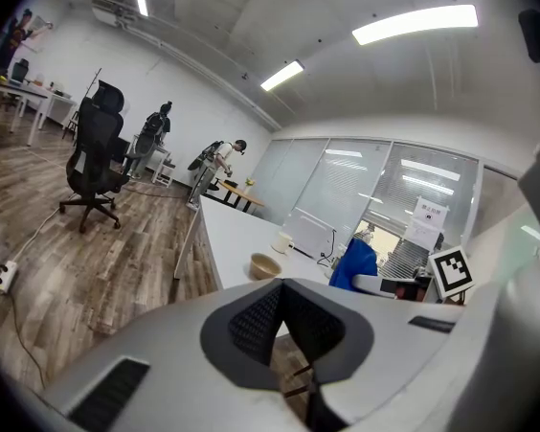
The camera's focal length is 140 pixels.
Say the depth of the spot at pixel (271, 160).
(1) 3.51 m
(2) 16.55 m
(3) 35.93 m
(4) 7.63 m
1
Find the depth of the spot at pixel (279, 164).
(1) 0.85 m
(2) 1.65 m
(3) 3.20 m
3
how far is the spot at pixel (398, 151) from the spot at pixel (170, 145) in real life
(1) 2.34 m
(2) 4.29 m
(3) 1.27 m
2
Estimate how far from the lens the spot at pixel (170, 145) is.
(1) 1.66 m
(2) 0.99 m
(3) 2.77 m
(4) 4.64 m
3
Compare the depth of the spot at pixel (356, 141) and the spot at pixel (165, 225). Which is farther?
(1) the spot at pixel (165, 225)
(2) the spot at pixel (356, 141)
2
